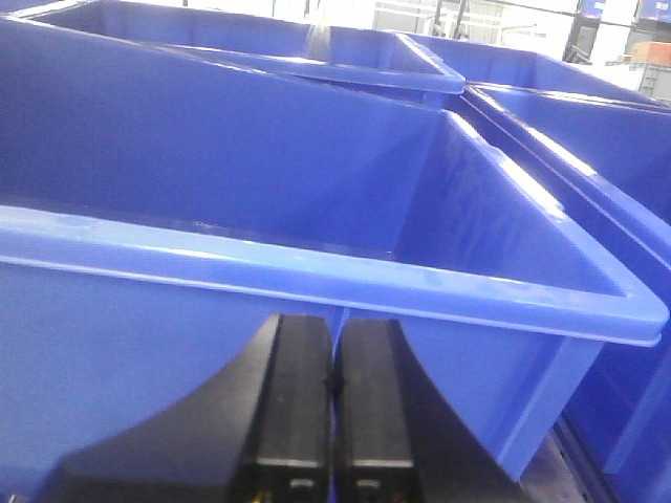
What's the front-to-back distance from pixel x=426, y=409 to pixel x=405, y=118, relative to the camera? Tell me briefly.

by 17.1 in

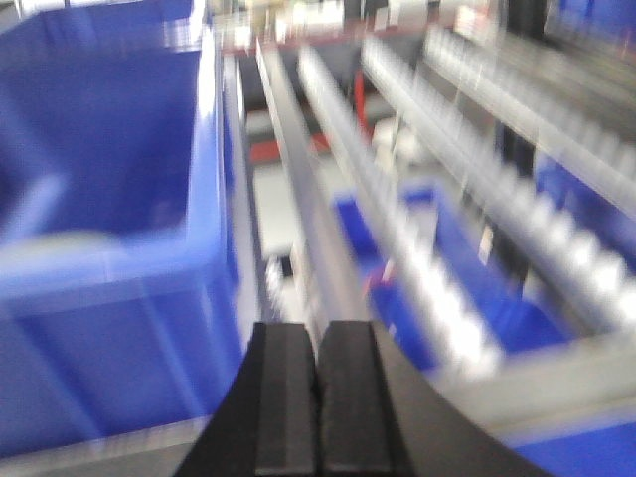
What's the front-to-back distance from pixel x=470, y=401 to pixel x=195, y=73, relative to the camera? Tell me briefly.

by 10.8 in

